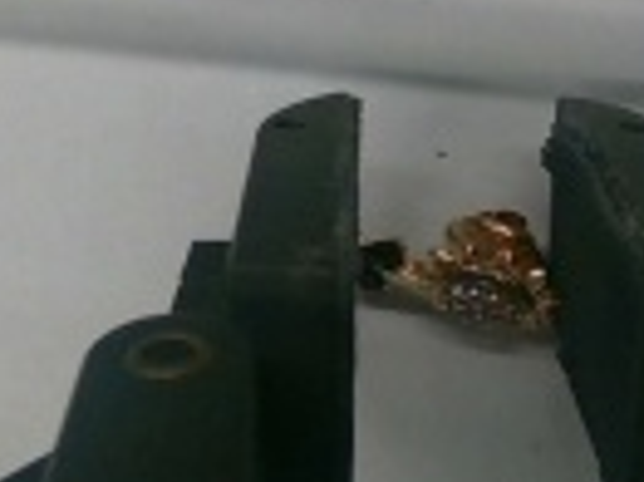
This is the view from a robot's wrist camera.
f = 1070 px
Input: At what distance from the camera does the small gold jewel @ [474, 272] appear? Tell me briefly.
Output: The estimated depth of the small gold jewel @ [474, 272] from the camera is 0.103 metres.
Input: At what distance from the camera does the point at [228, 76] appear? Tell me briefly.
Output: The estimated depth of the point at [228, 76] from the camera is 0.118 metres.
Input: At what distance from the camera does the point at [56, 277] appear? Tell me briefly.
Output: The estimated depth of the point at [56, 277] from the camera is 0.121 metres.
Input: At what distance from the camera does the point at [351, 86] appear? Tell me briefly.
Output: The estimated depth of the point at [351, 86] from the camera is 0.116 metres.
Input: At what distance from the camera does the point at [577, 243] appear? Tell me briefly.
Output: The estimated depth of the point at [577, 243] from the camera is 0.087 metres.
